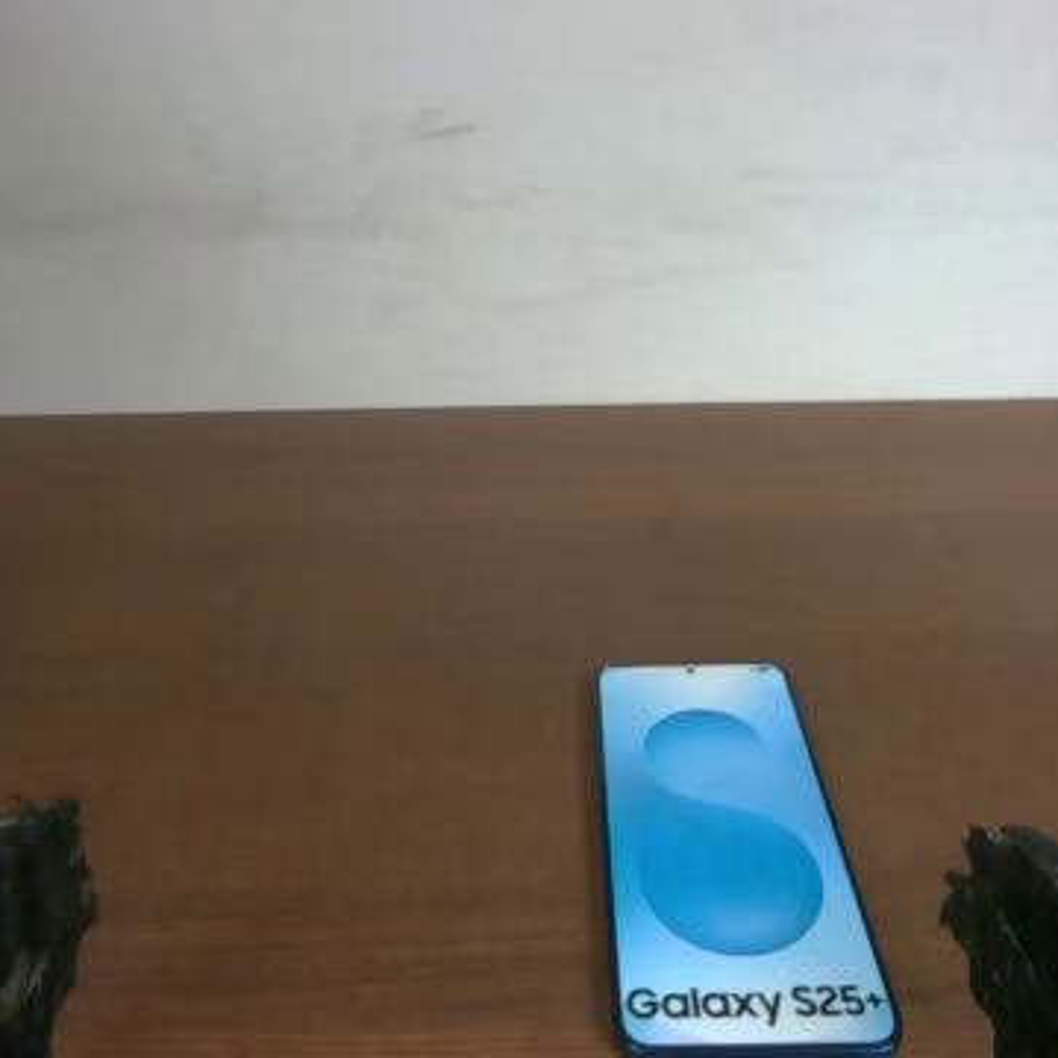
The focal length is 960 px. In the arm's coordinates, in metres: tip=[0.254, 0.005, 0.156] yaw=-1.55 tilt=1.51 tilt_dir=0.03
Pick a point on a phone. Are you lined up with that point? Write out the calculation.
Phone: pixel (745, 944)
Spot straight below the gripper: below the image
Offset right in the image ≈ 0.054 m
Offset up in the image ≈ 0.113 m
Image right, in the arm's axes = (cos(yaw), sin(yaw)) = (cos(-1.55), sin(-1.55)) = (0.021, -1.000)
Image up, in the arm's axes = (-sin(yaw), cos(yaw)) = (1.000, 0.021)
Move = offset right × image right + offset up × image up = 0.054 × (0.021, -1.000) + 0.113 × (1.000, 0.021) = (0.114, -0.052) m
Goal = tip + move = (0.254, 0.005) + (0.114, -0.052) = (0.368, -0.047) m
Distance to move = √(0.114² + (-0.052)²) = 0.125 m
Lined up (within 0.02 m)? 0.125 ≥ 0.02, so no
